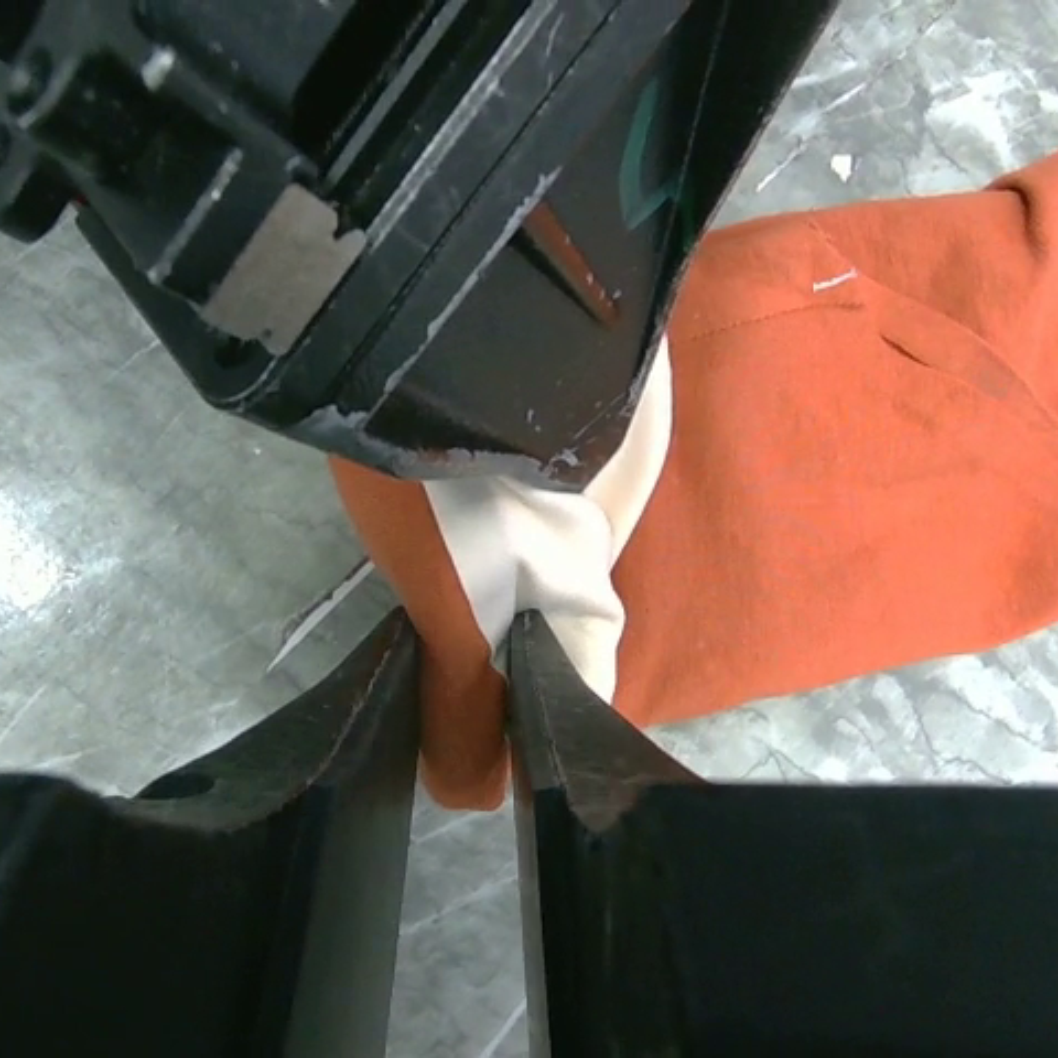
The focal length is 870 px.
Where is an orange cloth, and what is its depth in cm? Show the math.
Location: (926, 461)
Edge pixels: (842, 208), (967, 651)
Apparent size = sqrt((967 - 842)**2 + (651 - 208)**2) = 460 px
True size ~ 9.3 cm
Depth = focal length * true size / apparent size = 870 * 9.3 / 460 = 17.6 cm
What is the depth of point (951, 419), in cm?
17.3
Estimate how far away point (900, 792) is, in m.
0.033
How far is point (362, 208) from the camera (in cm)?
5.3
